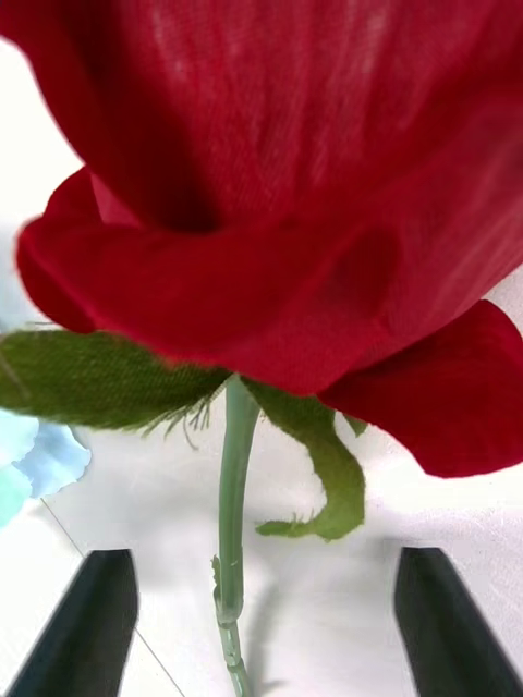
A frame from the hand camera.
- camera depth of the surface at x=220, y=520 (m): 0.123
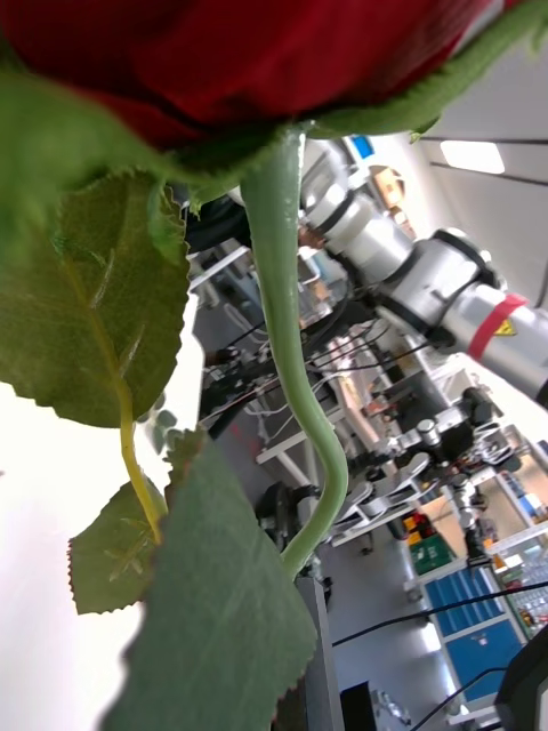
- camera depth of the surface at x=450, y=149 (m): 4.510
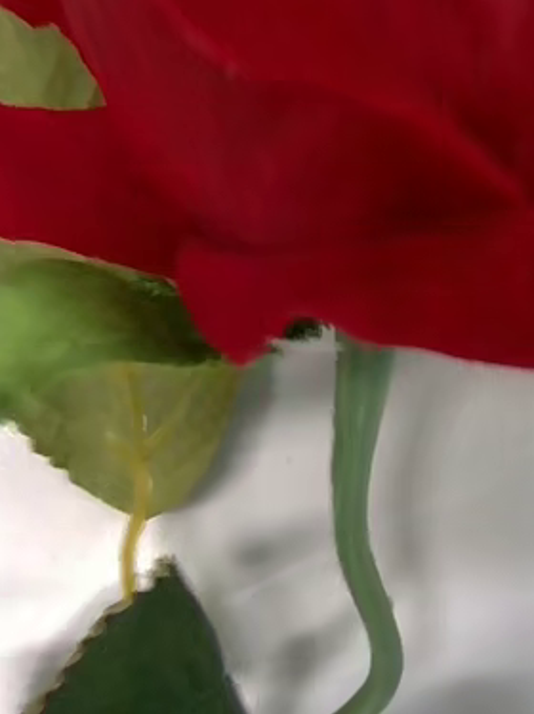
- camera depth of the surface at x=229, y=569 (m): 0.121
